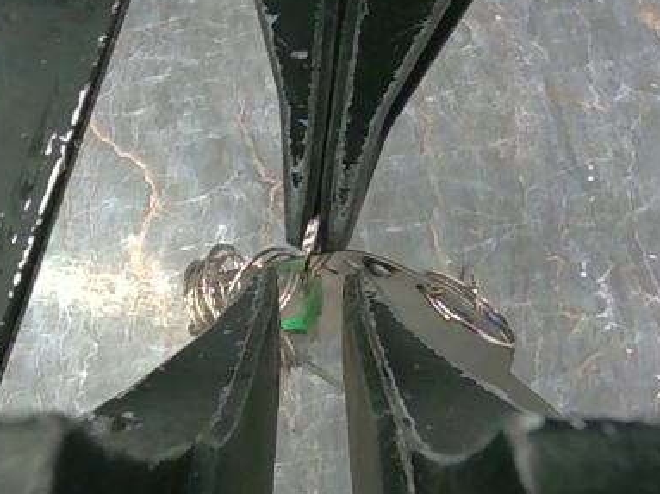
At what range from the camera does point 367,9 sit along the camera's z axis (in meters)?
0.113

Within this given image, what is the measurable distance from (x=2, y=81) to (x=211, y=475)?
0.414 meters

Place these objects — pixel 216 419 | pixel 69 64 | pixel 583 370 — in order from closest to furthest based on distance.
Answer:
pixel 216 419, pixel 583 370, pixel 69 64

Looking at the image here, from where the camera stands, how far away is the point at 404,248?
407mm

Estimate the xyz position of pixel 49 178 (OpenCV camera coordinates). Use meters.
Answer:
(-0.153, -0.038, 0.401)

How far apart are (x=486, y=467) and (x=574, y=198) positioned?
0.409 m

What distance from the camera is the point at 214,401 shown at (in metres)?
0.083

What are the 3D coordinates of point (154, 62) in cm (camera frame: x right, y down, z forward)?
(-10.4, -11.0, 43.4)

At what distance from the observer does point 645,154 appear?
0.444 meters

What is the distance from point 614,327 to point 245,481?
13.91 inches

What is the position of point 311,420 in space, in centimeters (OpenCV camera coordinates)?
(-0.9, 8.4, 36.9)

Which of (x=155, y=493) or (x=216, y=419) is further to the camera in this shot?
(x=216, y=419)

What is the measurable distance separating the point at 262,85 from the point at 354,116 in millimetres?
319

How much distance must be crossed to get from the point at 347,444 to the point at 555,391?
0.363 ft

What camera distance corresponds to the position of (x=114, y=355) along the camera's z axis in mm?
371

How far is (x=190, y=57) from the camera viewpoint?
438 mm

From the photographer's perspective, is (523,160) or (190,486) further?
(523,160)

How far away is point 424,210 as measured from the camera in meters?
0.416

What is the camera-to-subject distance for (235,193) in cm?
40.9

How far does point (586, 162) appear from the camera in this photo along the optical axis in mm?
438

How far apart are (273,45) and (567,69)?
381 millimetres

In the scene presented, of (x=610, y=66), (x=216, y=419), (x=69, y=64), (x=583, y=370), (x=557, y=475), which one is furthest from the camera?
(x=610, y=66)

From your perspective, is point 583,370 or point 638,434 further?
point 583,370
